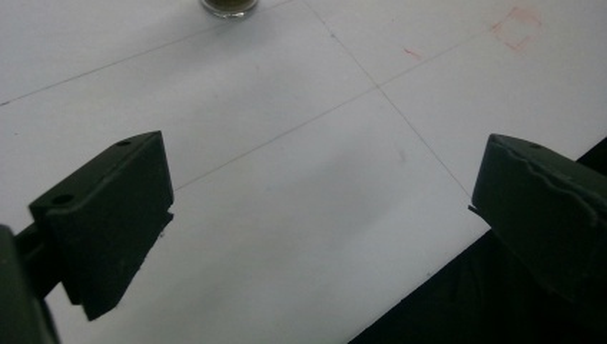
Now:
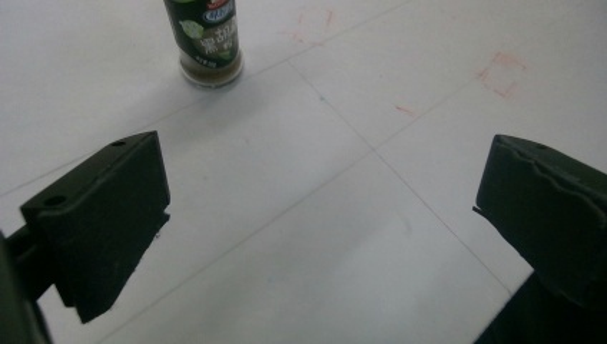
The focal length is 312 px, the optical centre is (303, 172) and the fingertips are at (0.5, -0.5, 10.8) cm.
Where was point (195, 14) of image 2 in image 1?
out of view
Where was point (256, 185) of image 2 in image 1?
[263, 107]
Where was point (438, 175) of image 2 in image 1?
[438, 115]
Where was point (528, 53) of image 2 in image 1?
[547, 10]
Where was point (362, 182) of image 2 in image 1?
[364, 114]
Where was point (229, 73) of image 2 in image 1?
[245, 3]
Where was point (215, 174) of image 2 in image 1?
[225, 93]
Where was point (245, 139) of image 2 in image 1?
[256, 66]
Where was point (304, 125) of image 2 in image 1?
[313, 58]
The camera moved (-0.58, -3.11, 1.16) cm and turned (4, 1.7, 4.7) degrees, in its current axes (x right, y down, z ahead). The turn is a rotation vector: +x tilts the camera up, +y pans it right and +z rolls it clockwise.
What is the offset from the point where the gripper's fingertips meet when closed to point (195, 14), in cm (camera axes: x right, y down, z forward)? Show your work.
Same point in image 1: out of view, so can't triangulate
Depth ~ 15.6 cm
Right of the camera = (x - centre x) * depth / focal length = (195 - 303) * 15.6 / 312 = -5.4 cm
Down from the camera = (y - centre y) * depth / focal length = (14 - 172) * 15.6 / 312 = -7.9 cm
Offset = (right, down, depth) - fingertips = (-5.4, -7.9, 15.6) - (0.5, -0.5, 10.8) = (-5.9, -7.4, 4.8) cm
Between the fingers? no
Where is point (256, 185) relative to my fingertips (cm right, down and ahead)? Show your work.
Same point in image 1: (263, 107)
Lens distortion: small
Without the rotation = (263, 107) rotated by (-4, -1.7, -4.7) degrees = (250, 133)
Disparity in y = 133 - 185 = -52 px
Pixels from centre = 133 - 172 = -39 px
Depth = (focal length * move down - pixels from centre * move ahead) / disparity = (312 * (-3.11) - (-39) * 1.16) / (-52) = (-970.32 - (-45.24)) / (-52) = -925.08 / (-52) = 17.8 cm
Right of the camera = (x - centre x) * depth / focal length = (256 - 303) * 17.8 / 312 = -2.7 cm
Down from the camera = (y - centre y) * depth / focal length = (185 - 172) * 17.8 / 312 = 0.7 cm
Offset = (right, down, depth) - fingertips = (-2.7, 0.7, 17.8) - (0.5, -0.5, 10.8) = (-3.2, 1.2, 7.0) cm
Between the fingers? no
